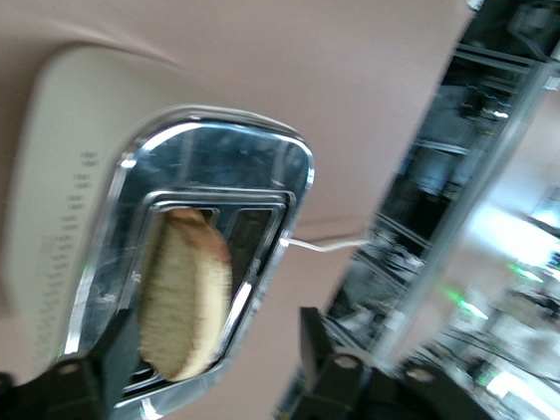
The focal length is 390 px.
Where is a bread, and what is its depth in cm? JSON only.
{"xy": [183, 293], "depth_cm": 21.7}
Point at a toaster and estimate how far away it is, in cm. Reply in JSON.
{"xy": [113, 242], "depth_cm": 19.5}
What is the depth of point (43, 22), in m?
0.29
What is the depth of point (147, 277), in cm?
22.7
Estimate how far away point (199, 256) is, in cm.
20.8
